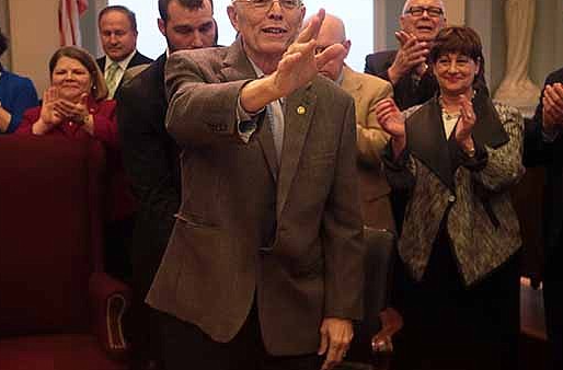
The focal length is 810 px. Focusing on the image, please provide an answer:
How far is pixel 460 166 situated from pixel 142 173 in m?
0.98

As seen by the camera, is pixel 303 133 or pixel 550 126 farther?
pixel 550 126

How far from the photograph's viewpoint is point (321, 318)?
1911 mm

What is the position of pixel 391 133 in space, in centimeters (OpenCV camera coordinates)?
(34, -16, 254)

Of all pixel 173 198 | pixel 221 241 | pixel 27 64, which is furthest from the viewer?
pixel 27 64

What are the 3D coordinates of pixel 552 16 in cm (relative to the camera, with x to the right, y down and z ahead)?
(254, -158, 765)

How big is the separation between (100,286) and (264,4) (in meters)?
1.30

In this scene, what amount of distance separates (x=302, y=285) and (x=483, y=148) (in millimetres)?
905

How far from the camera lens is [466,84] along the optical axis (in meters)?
2.59

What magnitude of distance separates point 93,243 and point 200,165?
112 centimetres

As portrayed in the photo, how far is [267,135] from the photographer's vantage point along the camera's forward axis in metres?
1.80

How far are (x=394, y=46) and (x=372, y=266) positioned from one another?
6178 mm

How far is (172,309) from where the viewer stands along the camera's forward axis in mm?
1888

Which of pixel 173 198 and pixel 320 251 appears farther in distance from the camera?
pixel 173 198

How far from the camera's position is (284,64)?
4.86 ft

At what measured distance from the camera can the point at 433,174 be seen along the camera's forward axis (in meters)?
2.57

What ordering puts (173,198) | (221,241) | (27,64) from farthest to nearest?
(27,64), (173,198), (221,241)

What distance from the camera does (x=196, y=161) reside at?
1817 millimetres

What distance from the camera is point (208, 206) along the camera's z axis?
70.7 inches

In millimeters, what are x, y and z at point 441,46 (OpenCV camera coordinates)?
(510, -441, 2590)

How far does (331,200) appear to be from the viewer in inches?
75.0

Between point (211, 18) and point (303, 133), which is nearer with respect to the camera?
point (303, 133)

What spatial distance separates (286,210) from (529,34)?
251 inches
